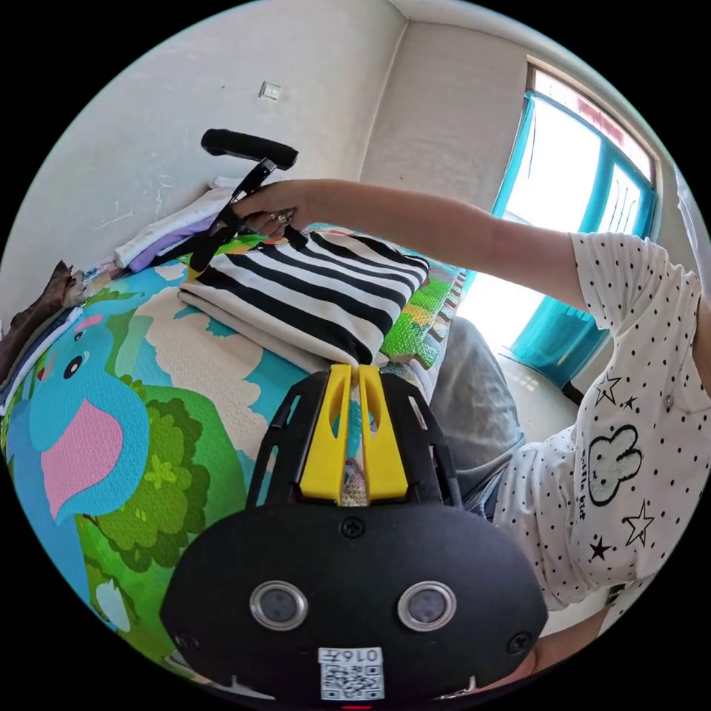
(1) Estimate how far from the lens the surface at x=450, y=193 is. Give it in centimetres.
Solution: 135.8 centimetres from the camera.
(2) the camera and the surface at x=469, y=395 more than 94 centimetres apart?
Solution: no
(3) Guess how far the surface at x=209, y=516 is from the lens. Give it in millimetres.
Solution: Somewhere near 120 millimetres.
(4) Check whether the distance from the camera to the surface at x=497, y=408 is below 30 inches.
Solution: yes
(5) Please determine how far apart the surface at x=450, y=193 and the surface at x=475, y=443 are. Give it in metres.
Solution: Close to 1.980 metres.
